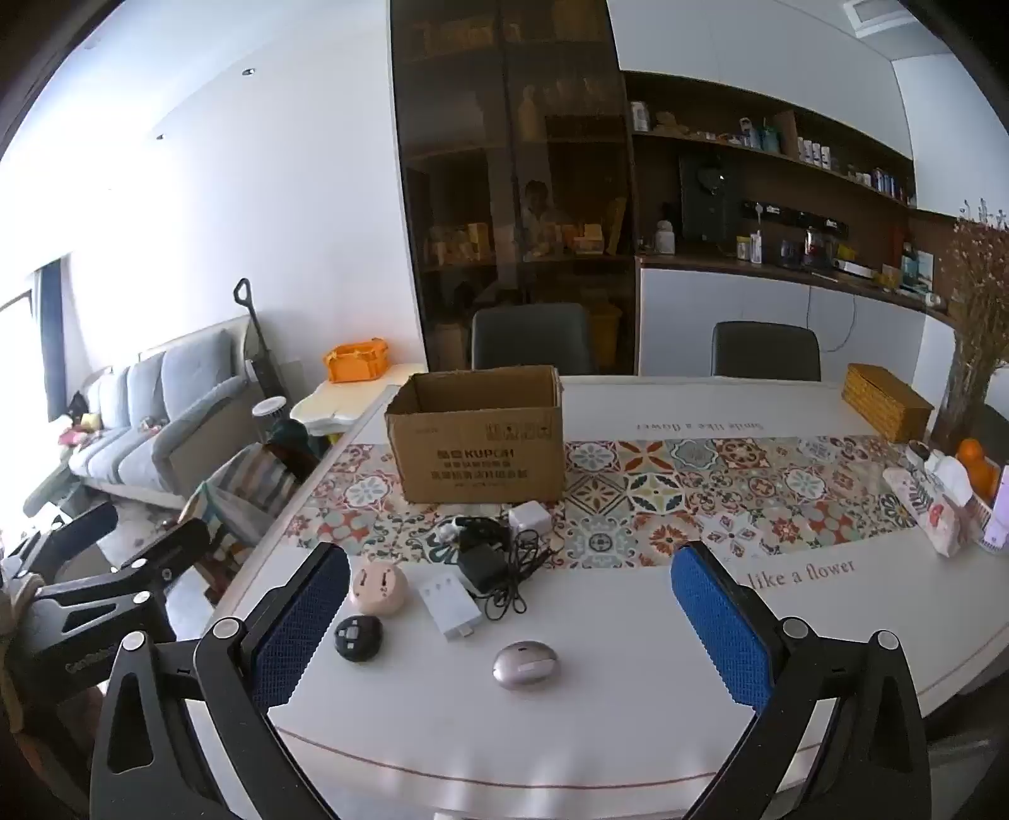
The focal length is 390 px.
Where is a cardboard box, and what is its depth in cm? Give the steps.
Location: (471, 436)
Edges: (389, 440), (563, 432)
Size in the image = √((563 - 389)² + (440 - 432)²) = 174 px
Real size ≈ 22.4 cm
Depth = focal length · real size / size in the image = 390 · 22.4 / 174 = 50.2 cm
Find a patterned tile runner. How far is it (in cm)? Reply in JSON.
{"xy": [748, 496], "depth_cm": 50.1}
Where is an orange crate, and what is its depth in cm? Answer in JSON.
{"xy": [366, 360], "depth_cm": 169.0}
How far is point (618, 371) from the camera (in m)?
1.55
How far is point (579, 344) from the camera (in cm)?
118.5
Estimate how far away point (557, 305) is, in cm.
118.8
